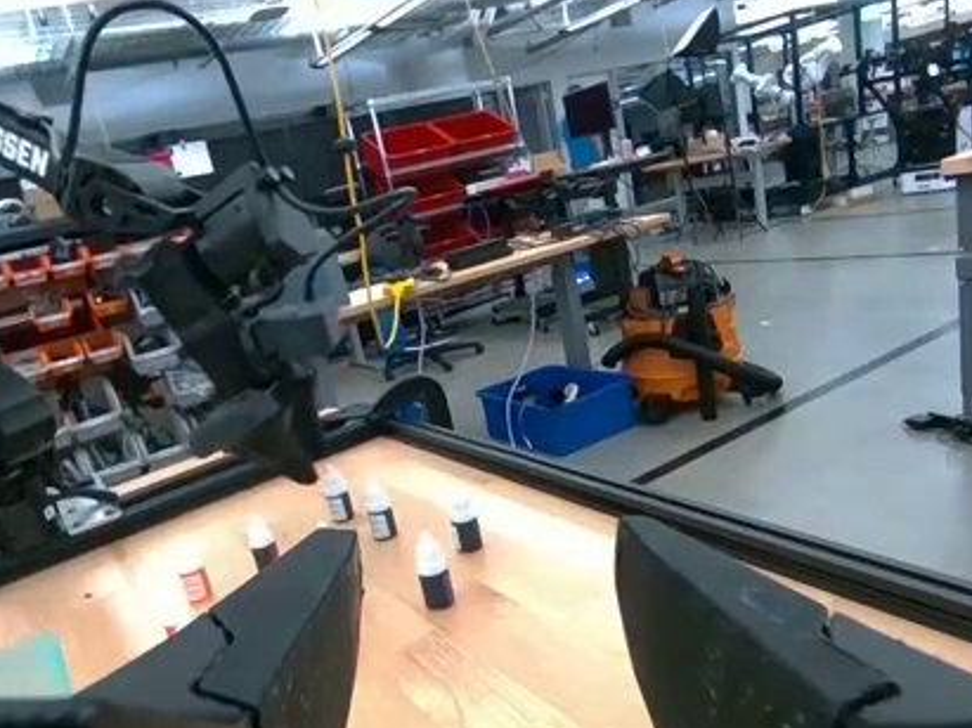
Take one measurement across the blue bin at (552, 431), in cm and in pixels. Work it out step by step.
True size ≈ 56.3 cm
Edge pixels: (491, 432), (630, 386)
Apparent size = sqrt((630 - 491)^2 + (432 - 386)^2) = 146 px
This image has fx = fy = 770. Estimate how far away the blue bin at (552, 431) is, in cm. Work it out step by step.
Distance = focal length * true size / apparent size = 770 * 56.3 / 146 = 296.9 cm
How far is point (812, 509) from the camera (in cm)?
209.4
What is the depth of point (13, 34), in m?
4.475
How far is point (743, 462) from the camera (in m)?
2.466
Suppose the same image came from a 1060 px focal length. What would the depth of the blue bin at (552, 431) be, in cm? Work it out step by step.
Distance = focal length * true size / apparent size = 1060 * 56.3 / 146 = 408.8 cm
